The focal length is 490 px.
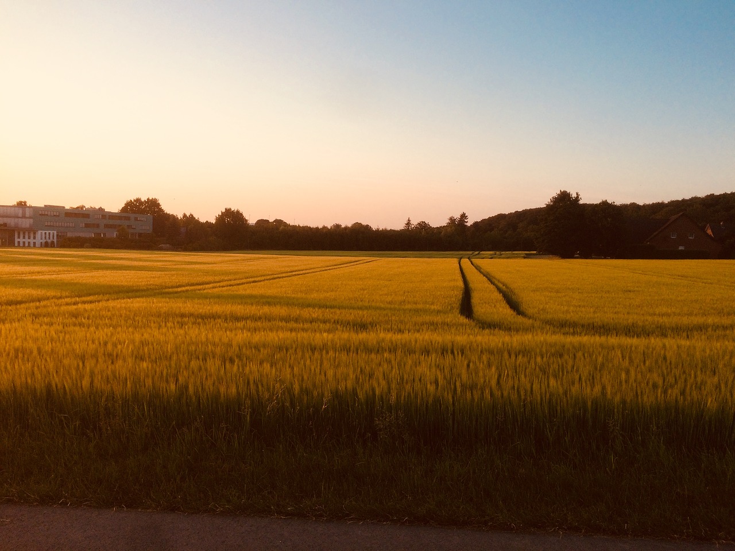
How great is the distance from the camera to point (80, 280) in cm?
2511

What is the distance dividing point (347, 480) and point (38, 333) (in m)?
7.77

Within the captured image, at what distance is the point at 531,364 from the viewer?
6457mm

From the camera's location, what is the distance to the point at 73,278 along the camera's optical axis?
26.4m

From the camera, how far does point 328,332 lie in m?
10.1

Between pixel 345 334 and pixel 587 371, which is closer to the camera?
pixel 587 371

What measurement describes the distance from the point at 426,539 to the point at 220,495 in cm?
153

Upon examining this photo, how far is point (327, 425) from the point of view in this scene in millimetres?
4754

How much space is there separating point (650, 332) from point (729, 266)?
151 ft

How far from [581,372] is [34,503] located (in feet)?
18.3

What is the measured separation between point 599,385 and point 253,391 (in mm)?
3694

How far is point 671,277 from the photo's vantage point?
101ft

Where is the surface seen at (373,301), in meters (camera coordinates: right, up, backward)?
(0.21, -0.89, -17.02)

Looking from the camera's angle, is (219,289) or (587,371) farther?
(219,289)

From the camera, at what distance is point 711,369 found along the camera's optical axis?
628 cm

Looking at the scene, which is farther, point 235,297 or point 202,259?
point 202,259

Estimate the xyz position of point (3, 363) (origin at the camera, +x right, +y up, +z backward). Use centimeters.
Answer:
(-467, -112, -626)

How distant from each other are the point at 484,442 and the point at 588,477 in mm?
947

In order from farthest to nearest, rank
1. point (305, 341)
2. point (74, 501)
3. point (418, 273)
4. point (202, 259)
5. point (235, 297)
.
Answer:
point (202, 259) > point (418, 273) > point (235, 297) > point (305, 341) > point (74, 501)

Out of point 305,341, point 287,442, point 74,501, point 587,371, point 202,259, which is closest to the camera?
point 74,501

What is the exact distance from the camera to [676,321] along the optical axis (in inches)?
478

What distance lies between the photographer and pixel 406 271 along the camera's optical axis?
3778cm

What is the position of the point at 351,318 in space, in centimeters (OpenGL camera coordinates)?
(-41, -108, -1218)
